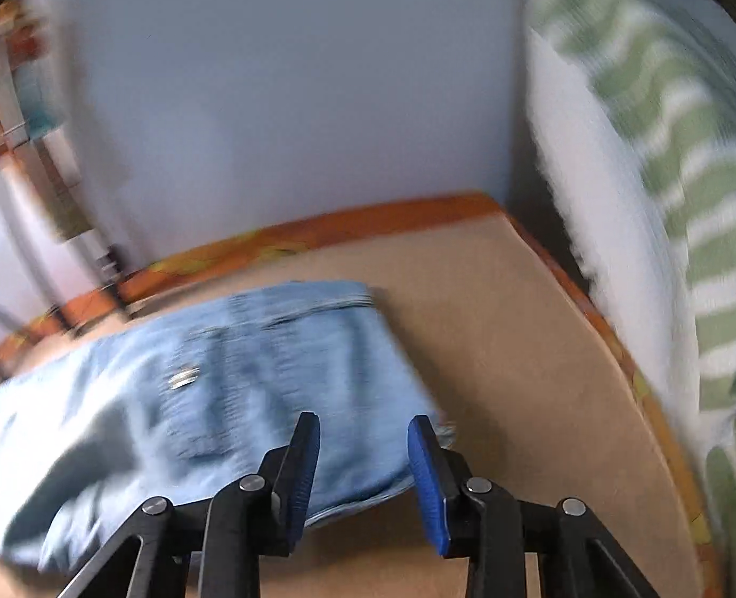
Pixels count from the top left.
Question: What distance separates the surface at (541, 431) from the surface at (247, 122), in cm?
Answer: It's about 36.9 centimetres.

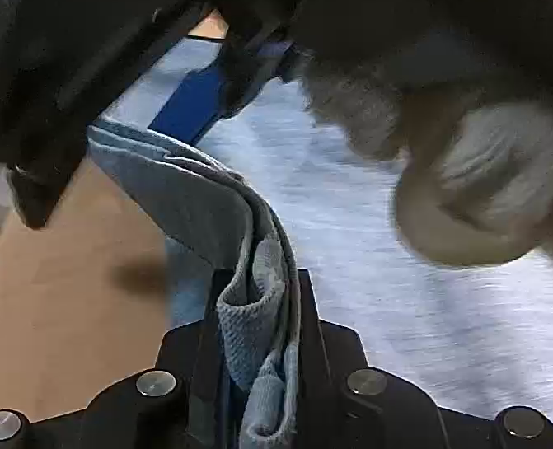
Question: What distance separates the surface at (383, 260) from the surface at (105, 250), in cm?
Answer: It's about 9.8 centimetres.

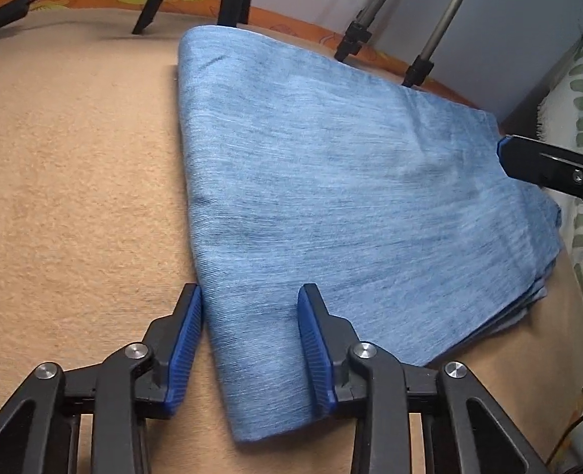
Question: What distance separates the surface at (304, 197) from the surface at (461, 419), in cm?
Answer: It's about 12.2 centimetres.

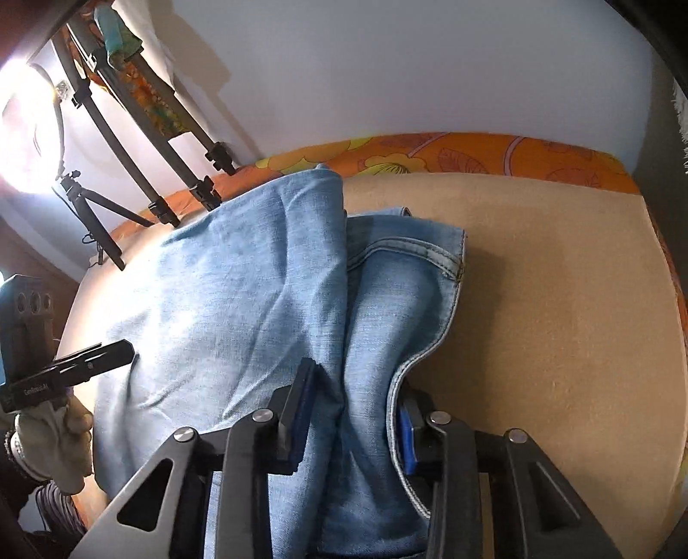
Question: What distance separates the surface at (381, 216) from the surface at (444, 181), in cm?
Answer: It's about 5.5 centimetres.

